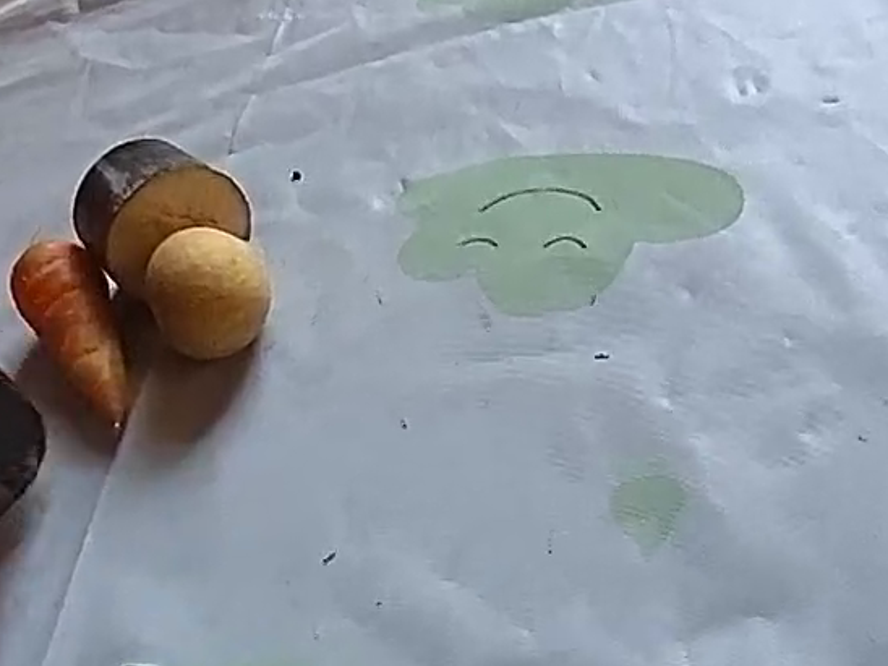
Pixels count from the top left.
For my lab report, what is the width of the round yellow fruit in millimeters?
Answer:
approx. 24 mm
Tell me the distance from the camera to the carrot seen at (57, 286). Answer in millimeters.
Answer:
approx. 205 mm
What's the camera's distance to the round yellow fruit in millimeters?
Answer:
approx. 184 mm
